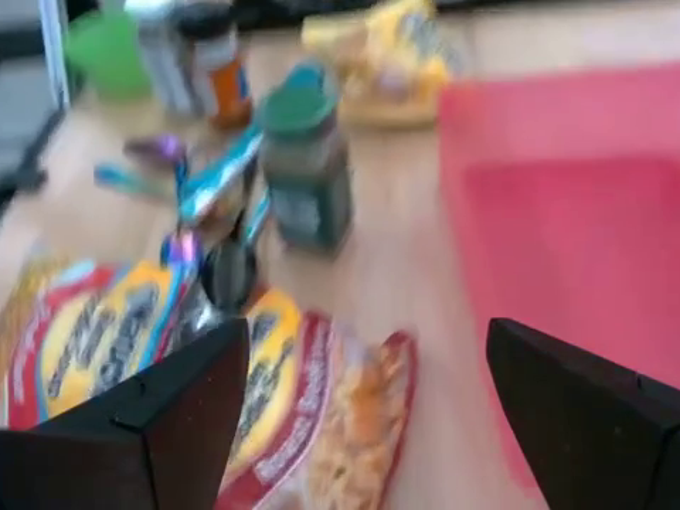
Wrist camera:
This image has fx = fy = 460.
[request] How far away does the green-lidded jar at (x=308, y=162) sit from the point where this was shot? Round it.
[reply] About 10 inches
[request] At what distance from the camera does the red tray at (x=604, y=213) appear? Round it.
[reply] About 13 inches
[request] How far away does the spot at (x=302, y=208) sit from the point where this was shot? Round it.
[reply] About 11 inches
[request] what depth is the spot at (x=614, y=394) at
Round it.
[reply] About 3 inches
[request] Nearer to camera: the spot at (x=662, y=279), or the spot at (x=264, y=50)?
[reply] The spot at (x=662, y=279)
